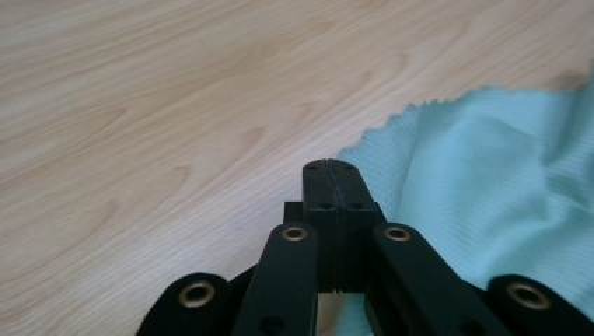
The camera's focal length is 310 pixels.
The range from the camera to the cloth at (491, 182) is 0.17 m.
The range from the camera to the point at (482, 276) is 0.14 m.
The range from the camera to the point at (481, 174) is 0.17 m.
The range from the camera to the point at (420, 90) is 0.20 m.
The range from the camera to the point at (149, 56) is 0.22 m.
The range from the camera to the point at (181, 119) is 0.19 m.
